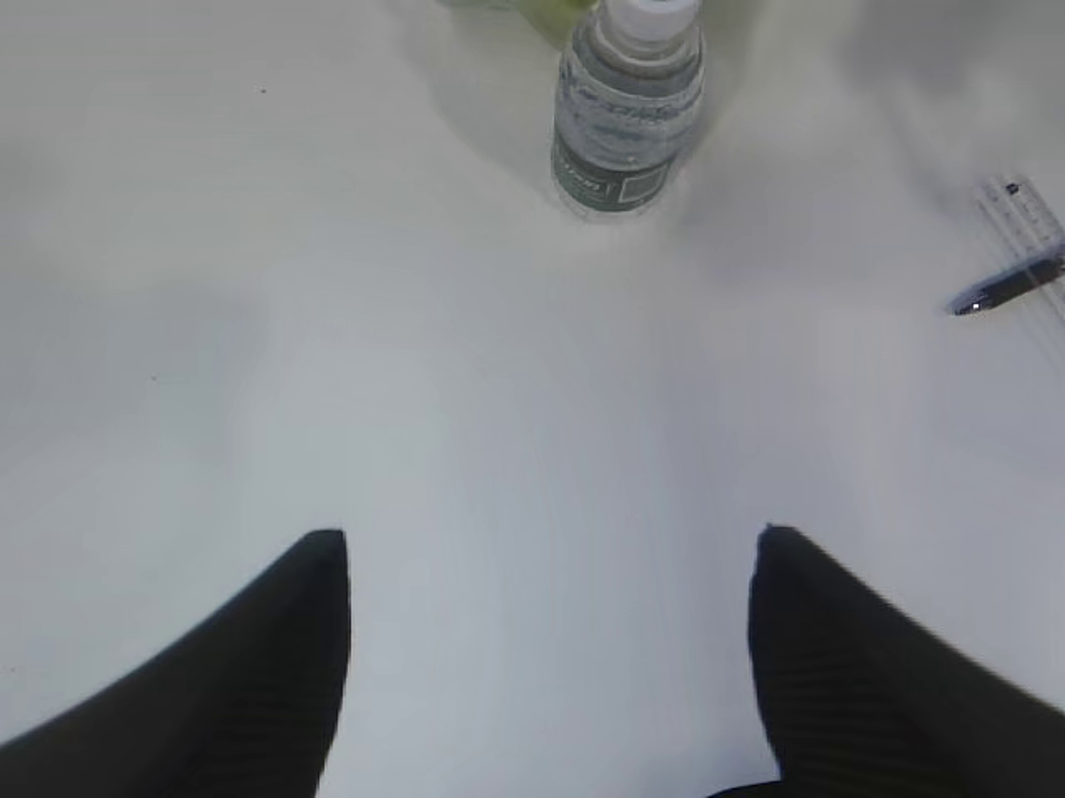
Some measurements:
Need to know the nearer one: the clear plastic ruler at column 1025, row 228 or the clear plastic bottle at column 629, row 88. the clear plastic bottle
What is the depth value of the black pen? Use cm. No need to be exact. 42 centimeters
